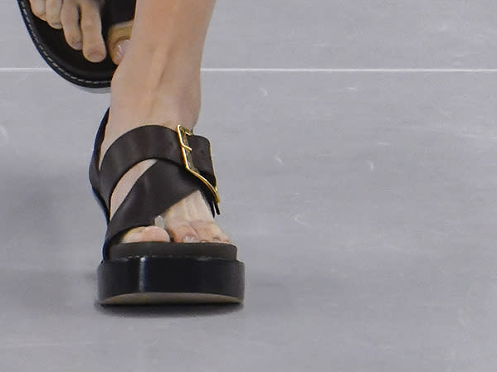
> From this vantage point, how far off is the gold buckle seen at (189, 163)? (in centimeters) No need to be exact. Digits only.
186
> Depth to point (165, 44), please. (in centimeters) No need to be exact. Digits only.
188
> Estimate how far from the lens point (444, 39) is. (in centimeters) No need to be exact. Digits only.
219
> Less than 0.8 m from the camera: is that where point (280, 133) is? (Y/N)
N
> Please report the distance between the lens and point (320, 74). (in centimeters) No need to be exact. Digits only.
214
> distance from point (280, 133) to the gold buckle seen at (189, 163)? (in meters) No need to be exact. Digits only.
0.20
